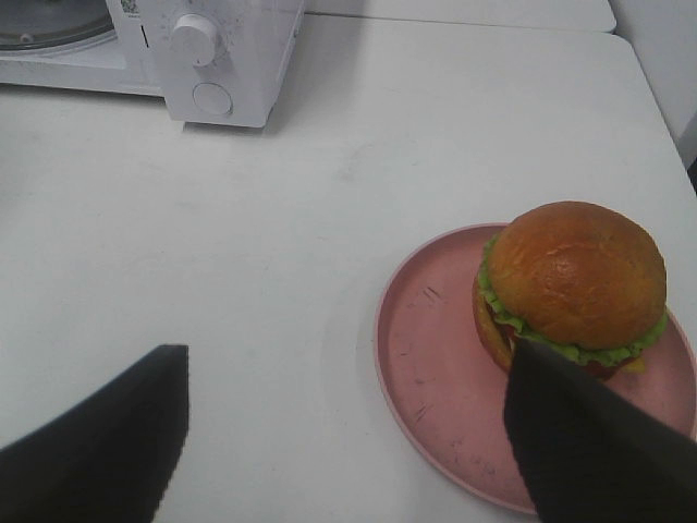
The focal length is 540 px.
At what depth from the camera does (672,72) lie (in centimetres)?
55.7

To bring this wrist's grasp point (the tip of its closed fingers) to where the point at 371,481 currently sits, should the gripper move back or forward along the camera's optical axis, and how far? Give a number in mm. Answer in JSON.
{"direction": "forward", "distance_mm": 214}

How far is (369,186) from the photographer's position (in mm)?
495

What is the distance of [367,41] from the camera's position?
648 mm

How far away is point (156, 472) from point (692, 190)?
53.3 cm

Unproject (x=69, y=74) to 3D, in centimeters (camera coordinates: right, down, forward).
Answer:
(-26.4, -15.7, 52.0)

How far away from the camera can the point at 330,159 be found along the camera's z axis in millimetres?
518

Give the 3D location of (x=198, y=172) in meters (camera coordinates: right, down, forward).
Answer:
(-0.139, -0.062, 0.504)

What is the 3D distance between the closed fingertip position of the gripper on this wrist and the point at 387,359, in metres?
0.259

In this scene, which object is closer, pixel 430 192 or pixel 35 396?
pixel 35 396

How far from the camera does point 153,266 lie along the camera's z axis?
43.5 cm

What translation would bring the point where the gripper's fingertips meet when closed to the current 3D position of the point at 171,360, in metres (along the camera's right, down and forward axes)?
(-0.035, -0.008, -0.014)

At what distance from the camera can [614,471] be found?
7.9 cm

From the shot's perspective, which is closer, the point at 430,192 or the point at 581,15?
the point at 430,192

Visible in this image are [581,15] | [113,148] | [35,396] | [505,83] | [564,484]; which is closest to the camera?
[564,484]

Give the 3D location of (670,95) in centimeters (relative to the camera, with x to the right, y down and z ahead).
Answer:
(32.6, -14.7, 55.6)

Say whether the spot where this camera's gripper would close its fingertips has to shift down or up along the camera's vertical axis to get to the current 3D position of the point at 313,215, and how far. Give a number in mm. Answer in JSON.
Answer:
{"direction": "up", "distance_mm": 53}

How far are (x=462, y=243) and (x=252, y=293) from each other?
0.168m

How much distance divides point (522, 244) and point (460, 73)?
338 mm

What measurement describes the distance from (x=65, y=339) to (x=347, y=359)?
203mm

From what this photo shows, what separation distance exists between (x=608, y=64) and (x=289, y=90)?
14.28 inches

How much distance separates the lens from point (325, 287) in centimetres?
42.4

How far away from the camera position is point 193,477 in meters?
0.334

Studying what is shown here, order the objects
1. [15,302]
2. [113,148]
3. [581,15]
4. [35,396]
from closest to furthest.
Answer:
[35,396] < [15,302] < [113,148] < [581,15]

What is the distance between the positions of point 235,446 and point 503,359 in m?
0.181

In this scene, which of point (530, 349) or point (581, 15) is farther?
point (581, 15)

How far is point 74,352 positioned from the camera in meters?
0.387
